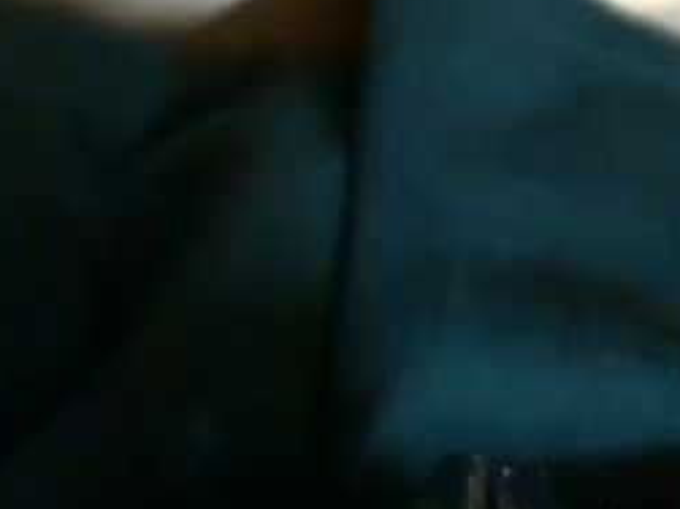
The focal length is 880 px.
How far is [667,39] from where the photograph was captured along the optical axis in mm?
196

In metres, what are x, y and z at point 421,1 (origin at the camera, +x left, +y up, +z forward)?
(-0.017, 0.052, 0.176)

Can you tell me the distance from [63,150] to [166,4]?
1.36 inches

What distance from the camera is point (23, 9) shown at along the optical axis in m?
0.17

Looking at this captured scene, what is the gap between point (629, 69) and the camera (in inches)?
7.66

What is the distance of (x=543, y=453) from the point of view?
8.48 inches

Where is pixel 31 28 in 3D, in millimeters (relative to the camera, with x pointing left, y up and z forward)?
(56, 42, 170)

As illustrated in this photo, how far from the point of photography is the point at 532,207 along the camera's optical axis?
198mm

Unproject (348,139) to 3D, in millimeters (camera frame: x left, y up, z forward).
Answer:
(-2, 24, 187)

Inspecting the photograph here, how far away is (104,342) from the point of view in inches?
7.59

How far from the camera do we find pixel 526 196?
0.647ft

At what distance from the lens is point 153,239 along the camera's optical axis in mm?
186

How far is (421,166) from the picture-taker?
0.19 m
